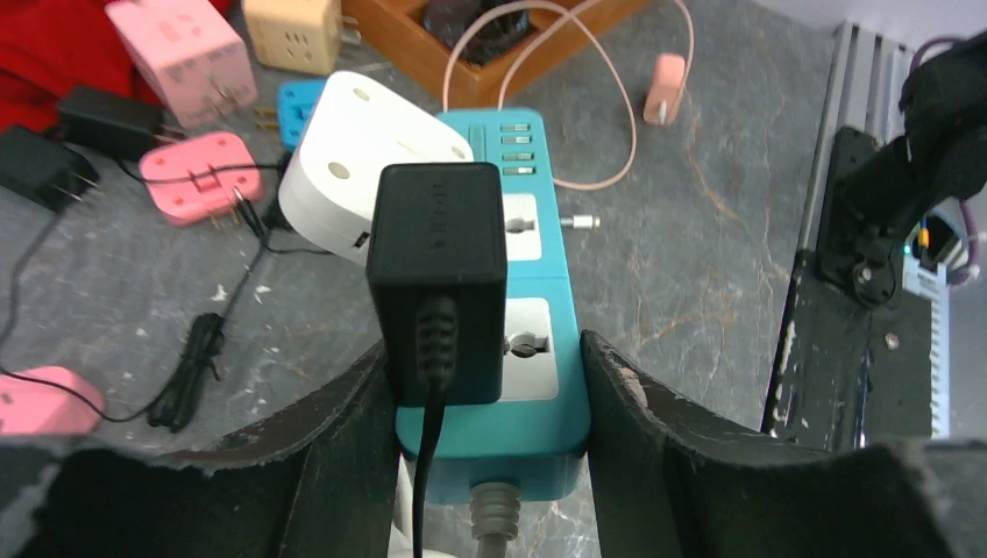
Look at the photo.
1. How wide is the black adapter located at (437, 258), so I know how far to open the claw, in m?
0.024
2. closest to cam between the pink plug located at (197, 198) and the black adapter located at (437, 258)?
black adapter
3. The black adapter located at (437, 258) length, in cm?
4.1
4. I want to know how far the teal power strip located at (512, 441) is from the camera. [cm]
11.9
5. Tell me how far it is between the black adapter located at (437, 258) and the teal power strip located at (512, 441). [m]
0.053
